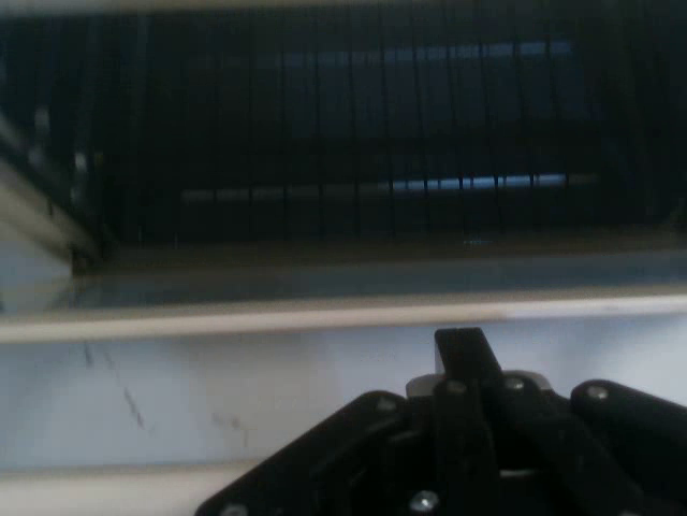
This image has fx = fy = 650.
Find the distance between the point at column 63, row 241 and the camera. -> approx. 39.1 cm
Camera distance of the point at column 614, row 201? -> approx. 46.0 cm
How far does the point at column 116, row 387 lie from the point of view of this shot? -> approx. 44.1 cm
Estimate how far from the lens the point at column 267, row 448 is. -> approx. 43.2 cm
